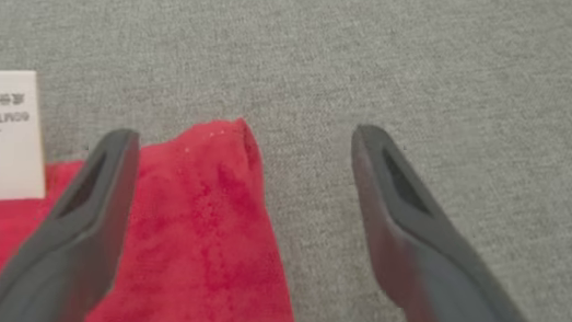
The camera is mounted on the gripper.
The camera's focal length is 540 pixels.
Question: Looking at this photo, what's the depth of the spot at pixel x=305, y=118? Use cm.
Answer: 16cm, roughly.

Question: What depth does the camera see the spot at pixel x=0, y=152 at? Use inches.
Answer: I'd say 5in.

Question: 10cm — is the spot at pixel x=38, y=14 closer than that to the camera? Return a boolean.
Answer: false

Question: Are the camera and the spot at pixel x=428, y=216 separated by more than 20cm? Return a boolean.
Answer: false

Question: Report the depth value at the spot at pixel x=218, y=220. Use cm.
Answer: Roughly 14cm.

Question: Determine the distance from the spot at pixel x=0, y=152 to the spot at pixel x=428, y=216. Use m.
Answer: Approximately 0.11m.

